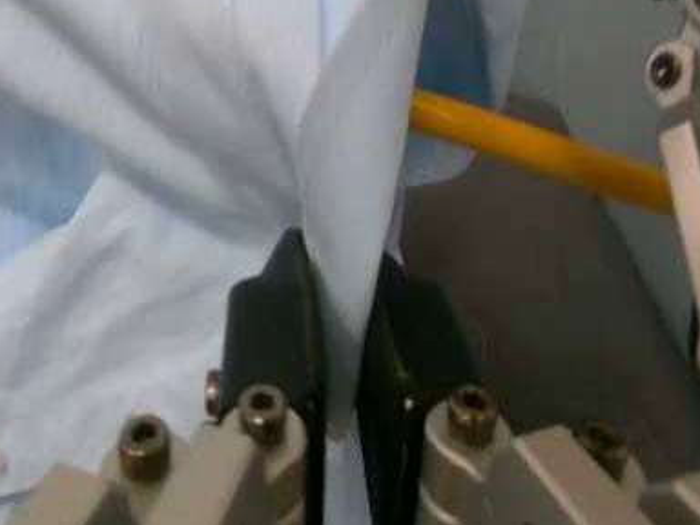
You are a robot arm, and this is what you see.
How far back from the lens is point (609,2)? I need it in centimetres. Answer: around 55.6 cm
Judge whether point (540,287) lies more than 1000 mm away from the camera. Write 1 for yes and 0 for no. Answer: 0
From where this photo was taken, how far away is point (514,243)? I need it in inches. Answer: around 21.6 in
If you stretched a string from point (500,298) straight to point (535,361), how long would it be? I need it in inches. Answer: around 2.0 in
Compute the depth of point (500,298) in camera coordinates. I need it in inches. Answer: around 20.6 in
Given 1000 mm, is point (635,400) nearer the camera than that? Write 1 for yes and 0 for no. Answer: 1
